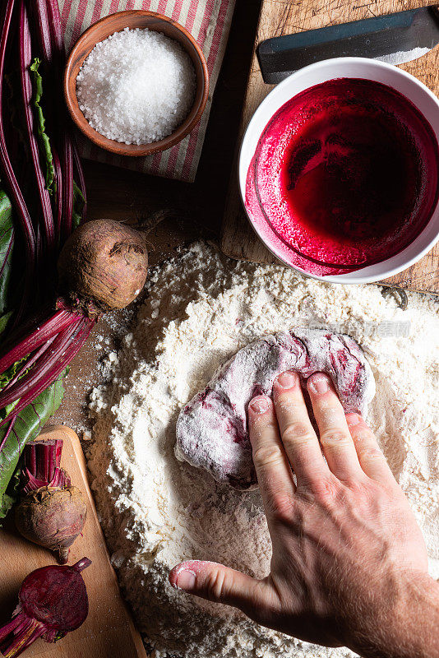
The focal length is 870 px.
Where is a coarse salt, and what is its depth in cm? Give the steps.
Position in the image: (136, 86)
Edge pixels: (80, 110), (191, 62)
Size in the image = √((191 − 80)² + (110 − 62)²) = 121 px
Real size ≈ 9.1 cm
Distance = focal length × real size / size in the image = 870 × 9.1 / 121 = 65.4 cm
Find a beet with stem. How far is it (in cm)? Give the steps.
Position in the image: (49, 500)
Edge pixels: (38, 441), (61, 563)
Size in the image = √((61 − 38)² + (563 − 441)²) = 124 px
Real size ≈ 9.8 cm
Distance = focal length × real size / size in the image = 870 × 9.8 / 124 = 68.8 cm
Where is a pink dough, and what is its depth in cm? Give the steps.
Position in the image: (256, 377)
Edge pixels: (176, 452), (353, 340)
Size in the image = √((353 − 176)² + (452 − 340)²) = 209 px
Real size ≈ 16.4 cm
Distance = focal length × real size / size in the image = 870 × 16.4 / 209 = 68.3 cm
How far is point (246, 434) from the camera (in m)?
0.687
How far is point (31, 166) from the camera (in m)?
0.675
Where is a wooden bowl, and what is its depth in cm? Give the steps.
Position in the image: (118, 26)
Edge pixels: (120, 11), (153, 151)
Size in the image = √((153 − 120)² + (151 − 11)²) = 144 px
Real size ≈ 10.8 cm
Distance = focal length × real size / size in the image = 870 × 10.8 / 144 = 65.2 cm
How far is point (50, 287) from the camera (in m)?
0.688
